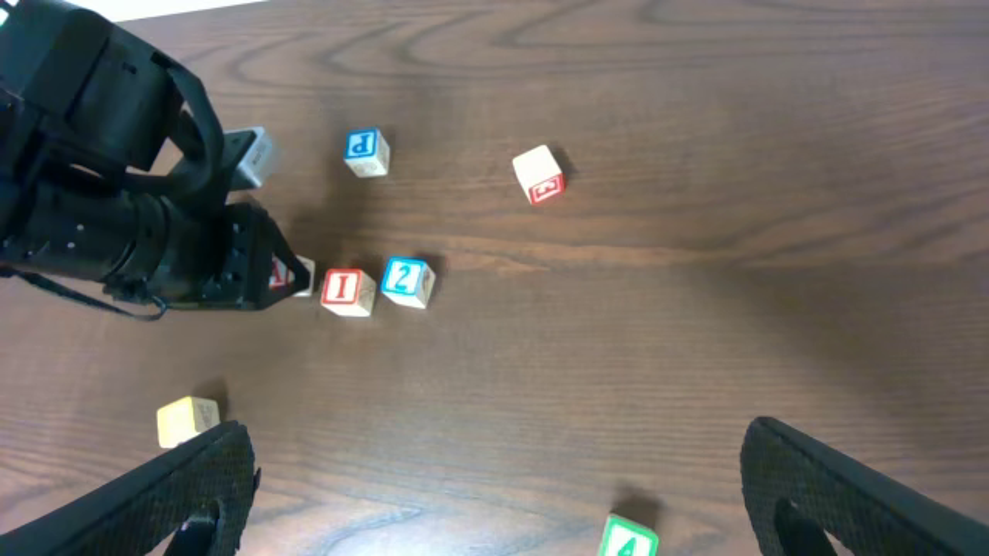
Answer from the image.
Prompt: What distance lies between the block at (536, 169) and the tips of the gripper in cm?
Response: 32.8 cm

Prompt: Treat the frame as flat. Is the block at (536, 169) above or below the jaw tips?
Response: above

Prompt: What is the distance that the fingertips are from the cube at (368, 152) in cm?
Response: 38.2 cm

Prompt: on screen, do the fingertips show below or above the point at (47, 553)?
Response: above

